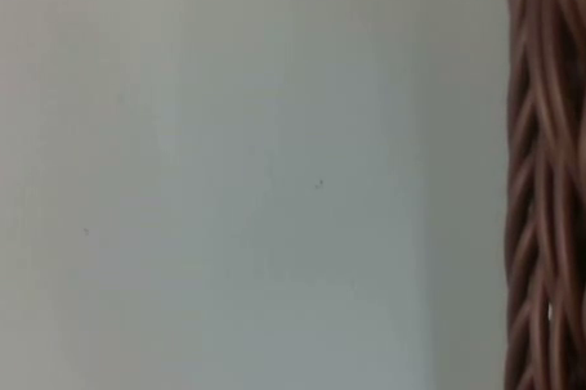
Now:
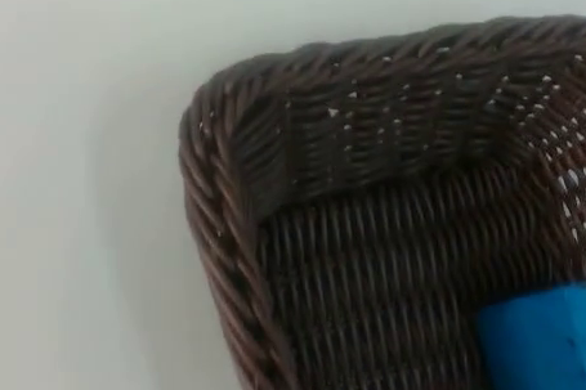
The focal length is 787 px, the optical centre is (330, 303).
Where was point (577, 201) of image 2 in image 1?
out of view
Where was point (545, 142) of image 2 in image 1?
out of view
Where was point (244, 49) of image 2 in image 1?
out of view
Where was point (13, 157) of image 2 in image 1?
out of view
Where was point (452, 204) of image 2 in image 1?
out of view
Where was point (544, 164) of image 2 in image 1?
out of view
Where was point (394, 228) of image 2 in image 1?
out of view
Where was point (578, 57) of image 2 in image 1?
out of view
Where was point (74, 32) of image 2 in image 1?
out of view
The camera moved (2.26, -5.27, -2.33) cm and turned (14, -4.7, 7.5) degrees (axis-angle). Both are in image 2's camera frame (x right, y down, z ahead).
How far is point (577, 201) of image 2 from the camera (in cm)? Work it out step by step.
In image 1: out of view, so can't triangulate
Depth ≈ 33.6 cm
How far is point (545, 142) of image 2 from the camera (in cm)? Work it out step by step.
In image 1: out of view, so can't triangulate
Depth ≈ 33.7 cm
